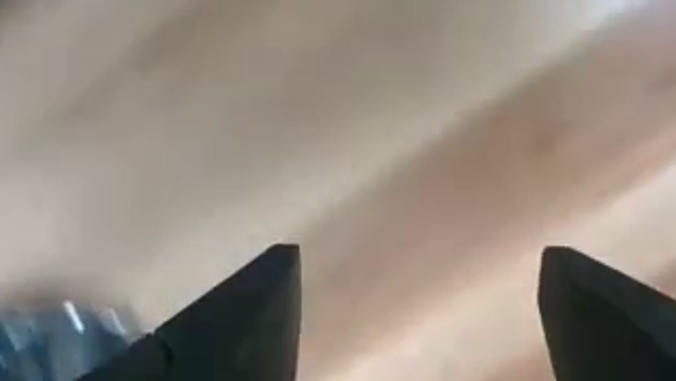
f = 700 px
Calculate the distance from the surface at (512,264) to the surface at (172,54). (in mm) Approximately 117 mm.
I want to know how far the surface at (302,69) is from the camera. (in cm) Approximately 19.6 cm.
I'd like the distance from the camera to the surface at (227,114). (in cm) Approximately 20.1 cm.
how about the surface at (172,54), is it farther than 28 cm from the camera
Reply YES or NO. NO.
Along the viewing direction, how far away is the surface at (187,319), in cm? Approximately 7.9 cm.
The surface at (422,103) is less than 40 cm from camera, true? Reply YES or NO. YES.
